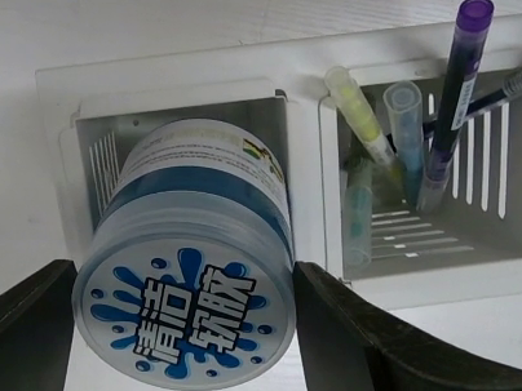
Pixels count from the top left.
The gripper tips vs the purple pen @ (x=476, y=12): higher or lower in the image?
lower
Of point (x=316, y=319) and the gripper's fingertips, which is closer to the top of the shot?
the gripper's fingertips
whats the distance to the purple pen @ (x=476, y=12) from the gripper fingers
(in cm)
11.2 cm
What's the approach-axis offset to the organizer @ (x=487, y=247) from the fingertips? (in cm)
4.1 cm
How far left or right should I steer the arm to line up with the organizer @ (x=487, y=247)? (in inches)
right 4.9 in
